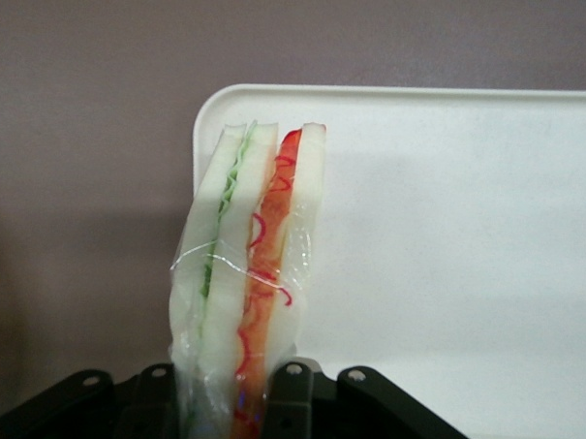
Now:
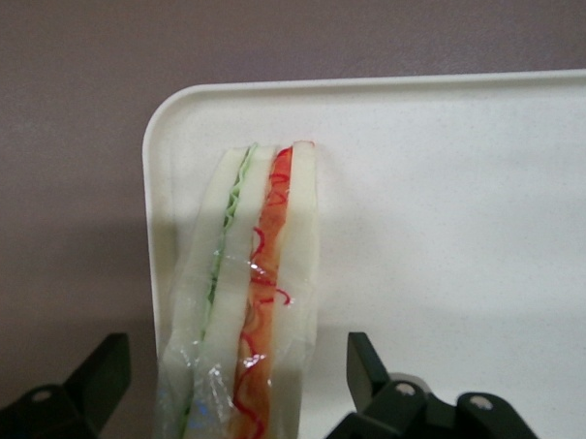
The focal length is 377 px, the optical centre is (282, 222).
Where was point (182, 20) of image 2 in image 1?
[227, 31]
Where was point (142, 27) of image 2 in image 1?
[195, 35]
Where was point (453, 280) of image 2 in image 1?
[425, 242]
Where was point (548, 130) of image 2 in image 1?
[500, 133]
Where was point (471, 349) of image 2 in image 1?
[435, 294]
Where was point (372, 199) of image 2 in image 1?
[368, 178]
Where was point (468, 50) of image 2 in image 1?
[446, 69]
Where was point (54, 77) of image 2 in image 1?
[121, 70]
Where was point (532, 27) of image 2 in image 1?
[493, 55]
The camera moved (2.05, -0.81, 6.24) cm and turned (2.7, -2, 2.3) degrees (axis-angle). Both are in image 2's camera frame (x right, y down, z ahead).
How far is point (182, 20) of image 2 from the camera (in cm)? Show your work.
In image 1: (227, 31)
Lens distortion: small
Without the rotation = (227, 31) rotated by (-2.7, 2, -2.3) degrees = (234, 56)
Disparity in x = 234 - 182 = 52 px
Pixels from centre = 234 - 282 = -48 px
Depth = (focal length * move right - pixels from centre * move ahead) / disparity = (377 * 2.05 - (-48) * 6.24) / 52 = (772.85 - (-299.52)) / 52 = 1072.37 / 52 = 20.6 cm
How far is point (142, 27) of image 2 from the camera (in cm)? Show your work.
In image 1: (195, 35)
Lens distortion: small
Without the rotation = (195, 35) rotated by (-2.7, 2, -2.3) degrees = (204, 61)
Disparity in x = 204 - 142 = 62 px
Pixels from centre = 204 - 282 = -78 px
Depth = (focal length * move right - pixels from centre * move ahead) / disparity = (377 * 2.05 - (-78) * 6.24) / 62 = (772.85 - (-486.72)) / 62 = 1259.57 / 62 = 20.3 cm
